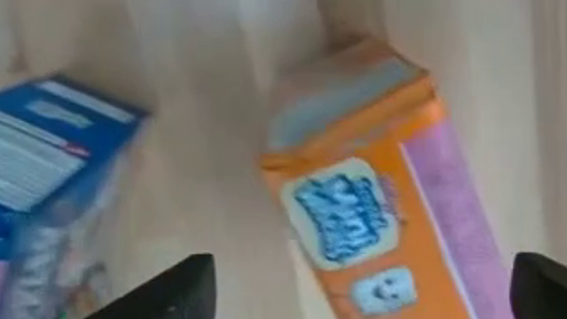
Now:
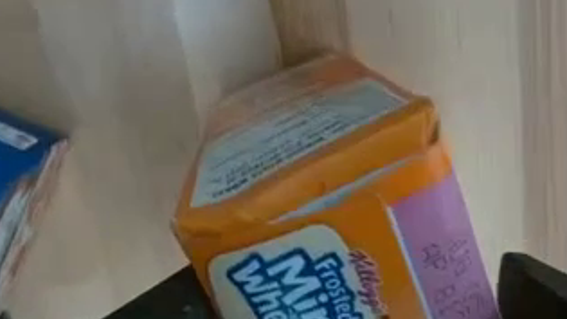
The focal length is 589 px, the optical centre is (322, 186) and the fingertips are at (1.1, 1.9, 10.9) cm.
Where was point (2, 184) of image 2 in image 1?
[113, 149]
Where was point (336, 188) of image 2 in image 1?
[365, 132]
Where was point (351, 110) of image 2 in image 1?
[378, 80]
